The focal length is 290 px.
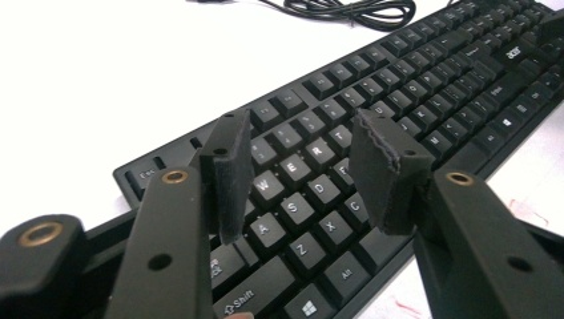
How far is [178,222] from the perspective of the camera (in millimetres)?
61

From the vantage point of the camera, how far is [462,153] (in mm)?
181

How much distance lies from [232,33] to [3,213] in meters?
0.195

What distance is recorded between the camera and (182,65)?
0.218m

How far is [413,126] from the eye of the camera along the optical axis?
0.607ft

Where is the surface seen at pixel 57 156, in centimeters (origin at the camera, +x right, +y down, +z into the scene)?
(-13.1, -0.2, 16.7)

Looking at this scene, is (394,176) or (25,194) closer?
(394,176)

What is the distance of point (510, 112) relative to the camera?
0.207m

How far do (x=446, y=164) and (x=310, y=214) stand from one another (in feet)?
0.309

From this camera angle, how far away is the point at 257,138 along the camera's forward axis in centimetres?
16.8

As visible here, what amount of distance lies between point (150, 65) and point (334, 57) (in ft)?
0.481

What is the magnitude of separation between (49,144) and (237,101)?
0.117 metres

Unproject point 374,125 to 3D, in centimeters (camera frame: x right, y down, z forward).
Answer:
(3.1, -1.1, 9.7)

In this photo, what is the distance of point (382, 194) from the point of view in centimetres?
8.7

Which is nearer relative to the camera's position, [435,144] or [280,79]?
[435,144]

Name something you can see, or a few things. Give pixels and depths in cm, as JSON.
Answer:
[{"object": "letter keys", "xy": [302, 202], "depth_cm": 14.9}]

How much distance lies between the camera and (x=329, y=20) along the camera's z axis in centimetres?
27.4

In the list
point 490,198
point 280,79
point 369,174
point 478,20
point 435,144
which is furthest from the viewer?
point 478,20
